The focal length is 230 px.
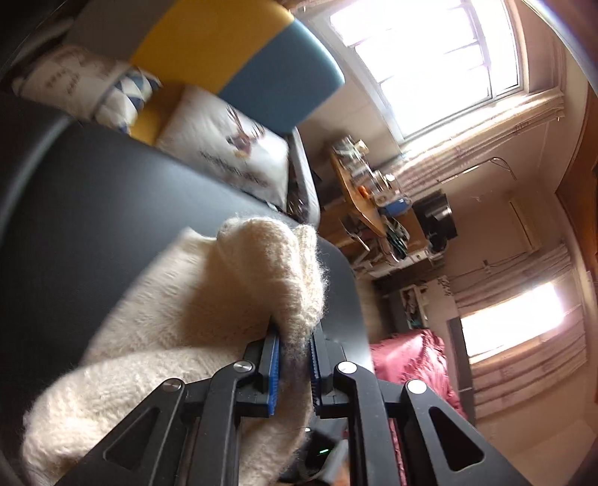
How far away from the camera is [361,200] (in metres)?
1.244

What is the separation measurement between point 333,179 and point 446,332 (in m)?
2.298

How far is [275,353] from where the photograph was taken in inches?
3.51

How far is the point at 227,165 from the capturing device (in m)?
0.652

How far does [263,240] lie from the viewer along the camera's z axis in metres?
0.121

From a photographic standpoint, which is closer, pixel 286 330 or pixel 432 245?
pixel 286 330

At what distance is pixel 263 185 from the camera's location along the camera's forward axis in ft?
2.534

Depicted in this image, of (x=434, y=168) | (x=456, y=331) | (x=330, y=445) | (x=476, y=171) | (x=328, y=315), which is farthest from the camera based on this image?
(x=456, y=331)

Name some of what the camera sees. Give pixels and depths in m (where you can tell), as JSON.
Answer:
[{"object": "sweater", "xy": [187, 299]}, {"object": "table", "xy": [112, 209], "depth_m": 0.236}, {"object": "red cloth", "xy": [411, 359], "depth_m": 1.328}, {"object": "cluttered wooden desk", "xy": [359, 191]}]

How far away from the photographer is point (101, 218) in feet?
0.722

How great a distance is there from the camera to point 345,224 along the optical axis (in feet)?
4.319

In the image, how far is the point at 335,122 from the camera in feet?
3.774

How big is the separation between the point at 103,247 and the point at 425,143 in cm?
179.4

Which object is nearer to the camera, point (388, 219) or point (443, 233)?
point (388, 219)

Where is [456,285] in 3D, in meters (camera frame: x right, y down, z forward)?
(2.052, 0.307, 2.373)

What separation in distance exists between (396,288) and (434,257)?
652 millimetres

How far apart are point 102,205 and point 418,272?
304.1 centimetres

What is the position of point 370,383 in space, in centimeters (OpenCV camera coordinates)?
(2.6, 4.1, 6.7)
